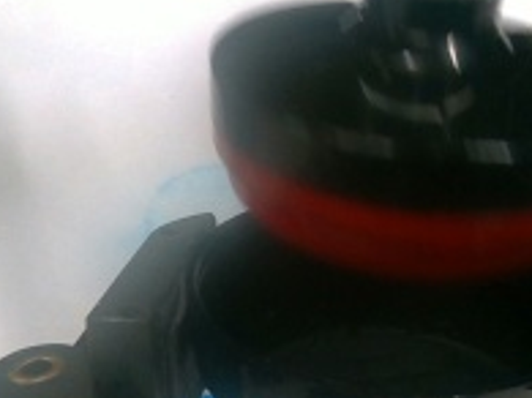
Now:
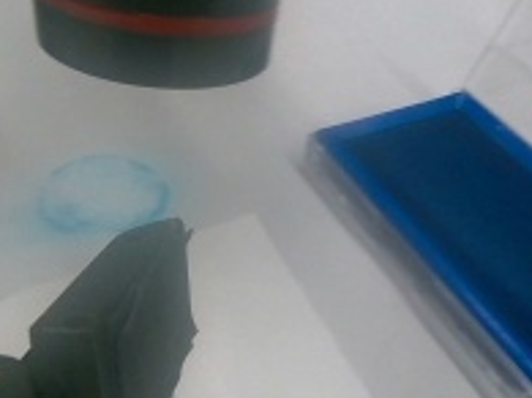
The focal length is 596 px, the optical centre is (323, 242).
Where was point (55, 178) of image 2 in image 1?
[163, 195]
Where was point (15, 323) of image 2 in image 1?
hidden
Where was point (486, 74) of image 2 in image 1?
out of view
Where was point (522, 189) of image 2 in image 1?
out of view
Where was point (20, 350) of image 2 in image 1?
out of view
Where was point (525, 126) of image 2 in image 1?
out of view
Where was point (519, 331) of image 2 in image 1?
out of view
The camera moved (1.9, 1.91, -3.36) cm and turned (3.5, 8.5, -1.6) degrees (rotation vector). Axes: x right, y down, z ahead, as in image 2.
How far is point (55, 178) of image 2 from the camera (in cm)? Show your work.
Same point in image 1: (163, 195)
Lens distortion: small
Without the rotation = (163, 195) rotated by (-3.5, -8.5, 1.6) degrees = (65, 224)
Disparity in y = 224 − 178 = 46 px
Pixels from centre = 224 − 242 = -18 px
Depth = (focal length × move down − pixels from centre × move ahead) ÷ disparity = (596 × 1.91 − (-18) × (-3.36)) ÷ 46 = (1138.36 − 60.48) ÷ 46 = 1077.88 ÷ 46 = 23.4 cm
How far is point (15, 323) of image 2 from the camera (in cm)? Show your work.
Same point in image 1: hidden, so can't triangulate
Depth ≈ 18.7 cm
